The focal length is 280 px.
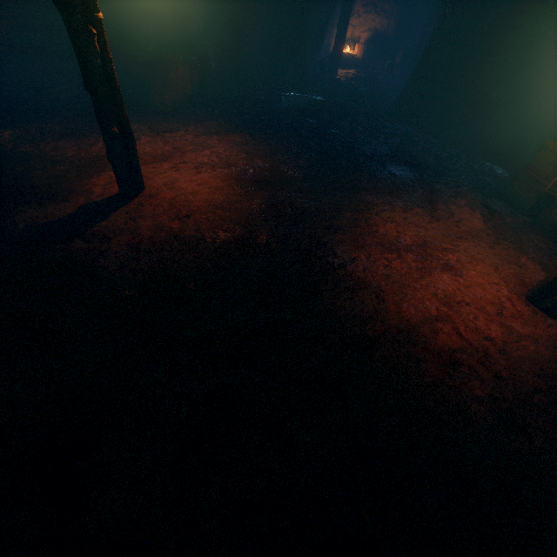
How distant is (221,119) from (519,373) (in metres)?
10.3

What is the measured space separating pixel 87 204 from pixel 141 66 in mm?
6784

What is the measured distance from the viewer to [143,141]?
306 inches

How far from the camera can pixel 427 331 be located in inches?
189

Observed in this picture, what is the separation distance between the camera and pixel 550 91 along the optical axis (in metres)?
9.73

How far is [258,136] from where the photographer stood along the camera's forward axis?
29.5 ft

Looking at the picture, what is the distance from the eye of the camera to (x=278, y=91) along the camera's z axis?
1255cm

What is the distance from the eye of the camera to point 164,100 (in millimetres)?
9219

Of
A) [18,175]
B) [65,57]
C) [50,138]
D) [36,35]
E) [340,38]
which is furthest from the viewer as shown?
[340,38]

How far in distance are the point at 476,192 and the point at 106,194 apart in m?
9.92

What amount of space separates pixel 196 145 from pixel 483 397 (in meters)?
8.74

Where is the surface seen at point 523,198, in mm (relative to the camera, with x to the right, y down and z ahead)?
(6907, -2245, 7852)

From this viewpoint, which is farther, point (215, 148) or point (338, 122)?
point (338, 122)

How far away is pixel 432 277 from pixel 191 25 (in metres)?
11.3

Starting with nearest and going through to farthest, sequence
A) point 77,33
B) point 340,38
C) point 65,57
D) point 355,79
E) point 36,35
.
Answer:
1. point 77,33
2. point 65,57
3. point 36,35
4. point 340,38
5. point 355,79

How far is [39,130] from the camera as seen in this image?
24.2 feet

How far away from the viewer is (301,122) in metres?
10.3

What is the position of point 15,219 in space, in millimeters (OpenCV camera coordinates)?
(-4978, -1111, 5266)

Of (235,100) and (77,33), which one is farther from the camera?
(235,100)

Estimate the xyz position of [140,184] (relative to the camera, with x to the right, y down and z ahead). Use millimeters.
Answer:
(-3072, -2103, 6203)

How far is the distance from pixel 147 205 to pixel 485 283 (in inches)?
287

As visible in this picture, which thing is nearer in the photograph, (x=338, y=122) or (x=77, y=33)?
(x=77, y=33)

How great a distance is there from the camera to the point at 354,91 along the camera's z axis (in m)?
14.1
